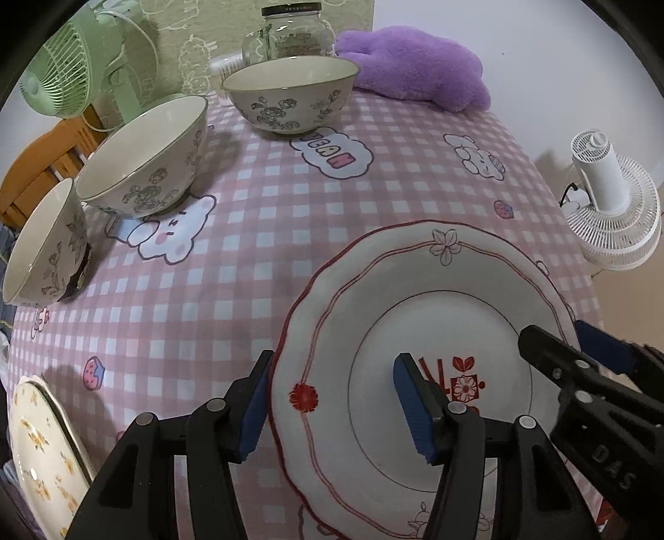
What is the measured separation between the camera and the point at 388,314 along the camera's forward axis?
134mm

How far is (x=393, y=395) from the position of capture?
0.119 meters

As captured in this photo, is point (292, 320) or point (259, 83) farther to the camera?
point (259, 83)

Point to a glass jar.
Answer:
(294, 33)

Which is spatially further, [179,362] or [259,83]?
[259,83]

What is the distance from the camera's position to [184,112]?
14.8 centimetres

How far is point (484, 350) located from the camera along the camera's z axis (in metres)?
0.126

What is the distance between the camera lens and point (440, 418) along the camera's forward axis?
0.069 m

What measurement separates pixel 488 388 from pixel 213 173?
0.263 metres

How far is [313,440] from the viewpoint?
8.9cm

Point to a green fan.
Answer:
(74,70)

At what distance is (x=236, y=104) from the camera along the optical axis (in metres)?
0.160

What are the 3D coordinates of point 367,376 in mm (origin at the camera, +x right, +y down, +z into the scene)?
(16, 43, 122)

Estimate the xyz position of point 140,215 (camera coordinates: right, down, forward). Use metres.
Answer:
(-0.145, -0.056, 0.143)

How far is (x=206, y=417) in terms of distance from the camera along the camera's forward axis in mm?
66

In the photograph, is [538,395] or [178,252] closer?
[538,395]

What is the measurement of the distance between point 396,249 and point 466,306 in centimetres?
5.6

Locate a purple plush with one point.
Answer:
(415, 70)

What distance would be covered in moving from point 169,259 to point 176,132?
0.381 ft

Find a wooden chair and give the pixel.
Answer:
(37, 170)

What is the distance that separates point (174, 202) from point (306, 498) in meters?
0.228
